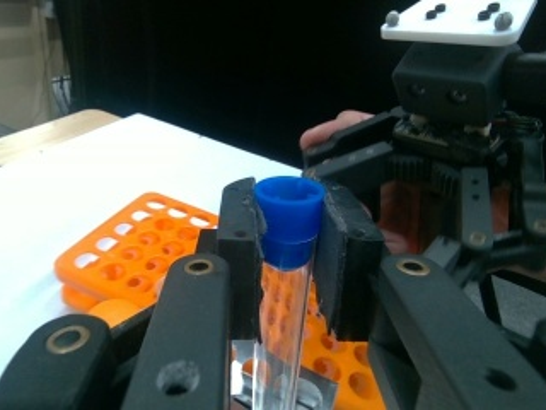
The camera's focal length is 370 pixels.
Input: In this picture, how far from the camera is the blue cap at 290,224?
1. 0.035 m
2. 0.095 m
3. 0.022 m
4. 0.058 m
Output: 2
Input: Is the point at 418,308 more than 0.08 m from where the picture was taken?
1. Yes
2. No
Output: 2
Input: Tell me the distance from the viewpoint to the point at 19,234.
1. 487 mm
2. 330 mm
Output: 2
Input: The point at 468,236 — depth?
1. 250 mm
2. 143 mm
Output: 2
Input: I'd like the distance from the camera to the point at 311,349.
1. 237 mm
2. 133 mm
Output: 1
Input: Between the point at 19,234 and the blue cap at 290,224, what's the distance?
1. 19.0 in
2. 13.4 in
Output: 2
